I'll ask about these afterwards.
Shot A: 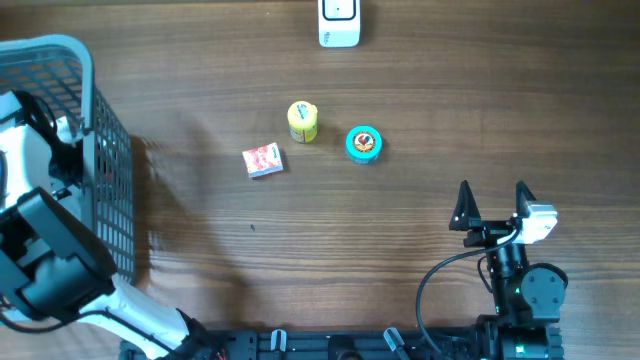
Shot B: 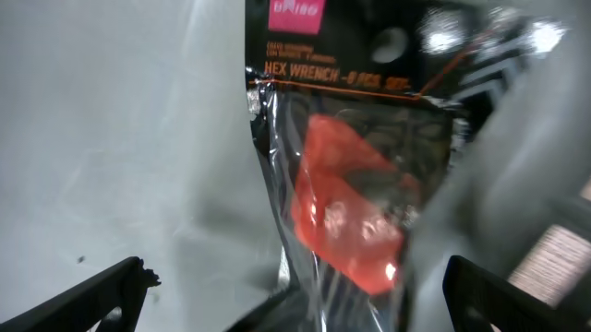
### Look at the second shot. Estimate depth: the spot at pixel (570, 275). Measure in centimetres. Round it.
About 9cm

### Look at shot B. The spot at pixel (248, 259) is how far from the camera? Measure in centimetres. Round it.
About 12cm

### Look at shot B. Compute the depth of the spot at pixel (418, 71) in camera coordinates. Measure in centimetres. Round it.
About 9cm

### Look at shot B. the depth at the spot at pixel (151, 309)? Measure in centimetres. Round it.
About 13cm

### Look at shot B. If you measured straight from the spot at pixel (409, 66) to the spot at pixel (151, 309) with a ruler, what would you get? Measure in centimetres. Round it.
About 14cm

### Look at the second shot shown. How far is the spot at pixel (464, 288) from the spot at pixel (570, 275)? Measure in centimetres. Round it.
About 3cm

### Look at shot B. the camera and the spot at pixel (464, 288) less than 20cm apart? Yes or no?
Yes

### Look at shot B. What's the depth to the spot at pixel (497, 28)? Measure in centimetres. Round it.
About 9cm

